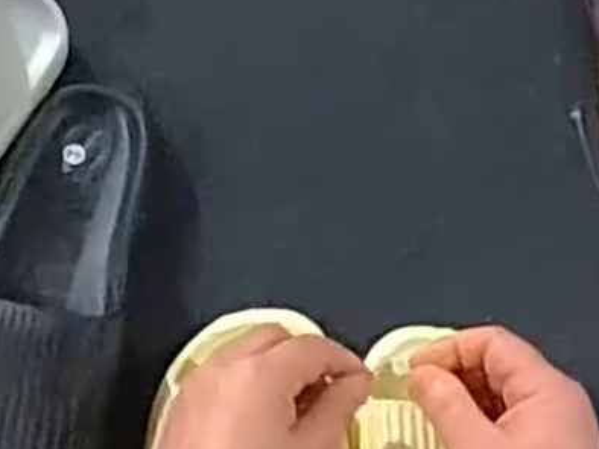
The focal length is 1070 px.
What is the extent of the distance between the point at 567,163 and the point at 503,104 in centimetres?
5.3

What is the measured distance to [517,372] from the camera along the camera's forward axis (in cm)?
49.3

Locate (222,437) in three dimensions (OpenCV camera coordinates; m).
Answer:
(-0.033, 0.090, 0.455)

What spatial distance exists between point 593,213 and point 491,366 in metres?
0.18

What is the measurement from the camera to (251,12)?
0.69 m

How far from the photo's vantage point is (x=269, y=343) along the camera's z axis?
494 mm

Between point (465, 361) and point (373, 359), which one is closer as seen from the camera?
point (465, 361)

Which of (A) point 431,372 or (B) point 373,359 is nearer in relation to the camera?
(A) point 431,372

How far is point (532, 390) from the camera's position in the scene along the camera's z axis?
1.591 feet

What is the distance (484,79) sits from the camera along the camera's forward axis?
2.235ft

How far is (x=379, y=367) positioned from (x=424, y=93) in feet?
0.63

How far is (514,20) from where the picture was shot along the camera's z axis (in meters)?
0.69

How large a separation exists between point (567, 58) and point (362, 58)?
125 millimetres

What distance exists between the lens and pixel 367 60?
69.1 cm

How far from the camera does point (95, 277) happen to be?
0.59 metres

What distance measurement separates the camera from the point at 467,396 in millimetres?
499

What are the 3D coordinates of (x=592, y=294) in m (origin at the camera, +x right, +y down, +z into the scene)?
(0.167, 0.039, 0.647)

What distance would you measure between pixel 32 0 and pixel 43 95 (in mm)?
73

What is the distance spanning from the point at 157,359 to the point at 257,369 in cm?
13.5

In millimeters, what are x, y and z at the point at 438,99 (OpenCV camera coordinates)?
(86, -79, 681)
